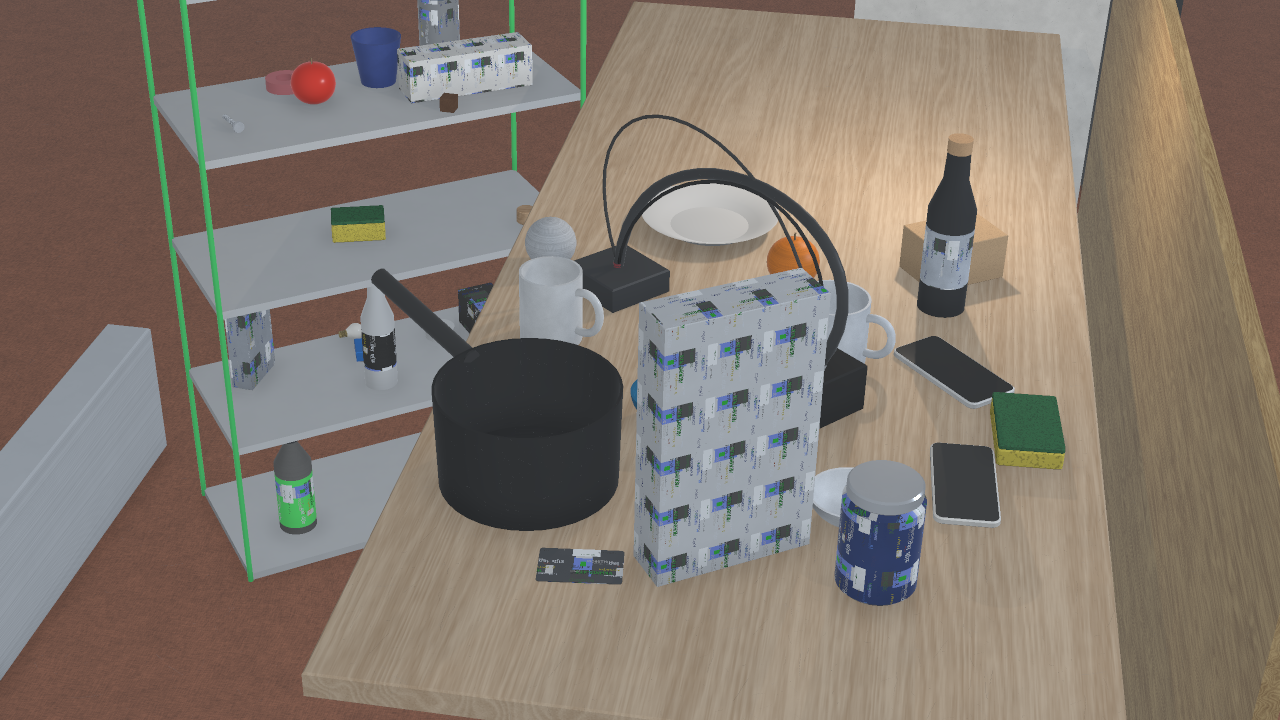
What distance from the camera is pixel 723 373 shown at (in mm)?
1667

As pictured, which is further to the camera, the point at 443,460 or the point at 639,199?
the point at 639,199

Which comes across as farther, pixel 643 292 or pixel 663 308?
pixel 643 292

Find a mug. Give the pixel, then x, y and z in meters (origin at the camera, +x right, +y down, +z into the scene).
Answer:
[555, 300], at (-0.100, -0.070, 2.108)

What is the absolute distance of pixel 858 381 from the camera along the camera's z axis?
202.1 cm

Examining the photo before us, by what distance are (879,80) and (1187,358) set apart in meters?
1.06

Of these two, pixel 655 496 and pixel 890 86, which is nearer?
pixel 655 496

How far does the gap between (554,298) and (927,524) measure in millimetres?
529

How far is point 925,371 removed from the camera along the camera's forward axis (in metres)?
2.11

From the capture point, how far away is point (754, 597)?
1754mm

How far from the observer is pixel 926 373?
2.11 m

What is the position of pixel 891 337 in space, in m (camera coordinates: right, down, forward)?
(0.294, -0.026, 2.089)

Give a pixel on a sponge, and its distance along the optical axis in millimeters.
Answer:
(1027, 430), 1970 millimeters

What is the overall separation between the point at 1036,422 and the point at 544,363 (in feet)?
1.80

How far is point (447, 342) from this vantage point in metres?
1.94

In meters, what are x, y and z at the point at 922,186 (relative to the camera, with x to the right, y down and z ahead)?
(0.405, -0.249, 2.561)

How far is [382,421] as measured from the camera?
370.0 cm

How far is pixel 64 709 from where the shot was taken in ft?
9.66

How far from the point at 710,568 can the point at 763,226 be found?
0.74 m
